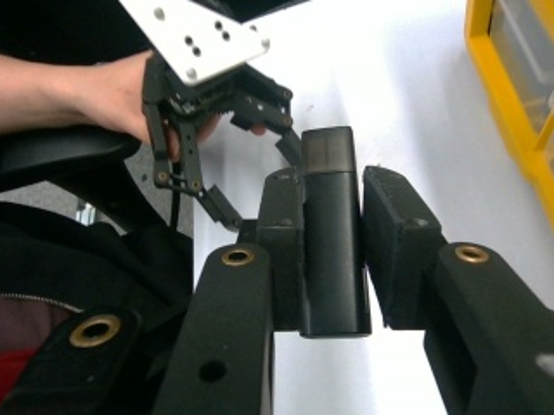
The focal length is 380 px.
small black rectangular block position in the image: (333, 234)
